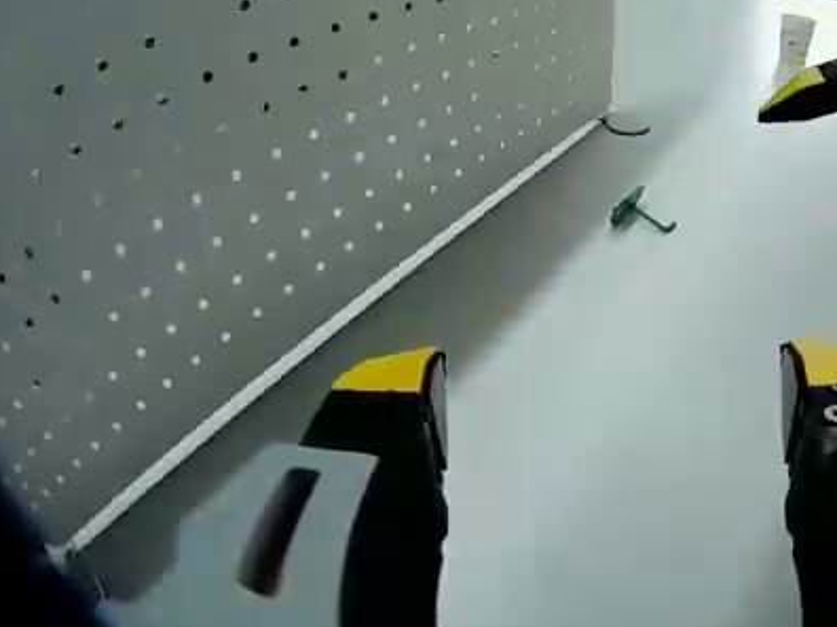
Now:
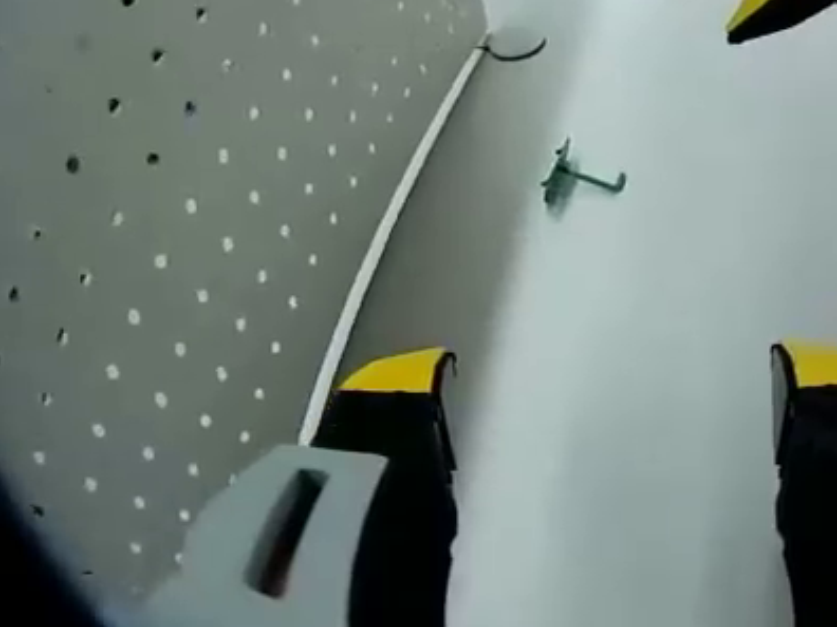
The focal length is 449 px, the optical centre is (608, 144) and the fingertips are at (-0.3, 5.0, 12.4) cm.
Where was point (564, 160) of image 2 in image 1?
[633, 199]
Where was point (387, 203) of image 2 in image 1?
[476, 203]
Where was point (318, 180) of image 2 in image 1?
[427, 161]
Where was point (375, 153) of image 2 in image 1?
[482, 162]
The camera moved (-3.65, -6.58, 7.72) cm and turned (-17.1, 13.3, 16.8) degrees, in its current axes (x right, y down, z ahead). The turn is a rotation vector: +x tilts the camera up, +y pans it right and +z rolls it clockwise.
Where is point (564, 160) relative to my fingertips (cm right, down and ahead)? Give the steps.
Same point in image 1: (633, 199)
Lens distortion: small
With the camera's turn undone = (633, 199) rotated by (17.1, -13.3, -16.8) degrees = (524, 71)
Disparity in y = 71 − 160 = -89 px
Pixels from centre = 71 − 144 = -73 px
Depth = (focal length × move down − pixels from centre × move ahead) ÷ disparity = (449 × (-6.58) − (-73) × 7.72) ÷ (-89) = (-2954.42 − (-563.56)) ÷ (-89) = -2390.86 ÷ (-89) = 26.9 cm
Right of the camera = (x − centre x) × depth ÷ focal length = (564 − 608) × 26.9 ÷ 449 = -2.6 cm
Down from the camera = (y − centre y) × depth ÷ focal length = (160 − 144) × 26.9 ÷ 449 = 1.0 cm
Offset = (right, down, depth) − fingertips = (-2.6, 1.0, 26.9) − (-0.3, 5.0, 12.4) = (-2.3, -4.0, 14.5) cm
Between the fingers? no
